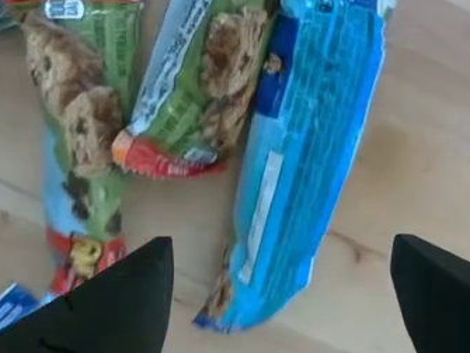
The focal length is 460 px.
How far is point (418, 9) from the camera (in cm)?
14.6
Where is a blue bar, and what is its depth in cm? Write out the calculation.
Position in the image: (293, 142)
Edges: (249, 133), (353, 161)
Size in pixels = sqrt((353 - 249)**2 + (161 - 133)**2) = 108 px
Real size ~ 3.4 cm
Distance from the camera = focal length * real size / size in pixels = 460 * 3.4 / 108 = 14.5 cm
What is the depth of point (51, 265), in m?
0.181
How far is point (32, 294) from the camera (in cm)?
18.6
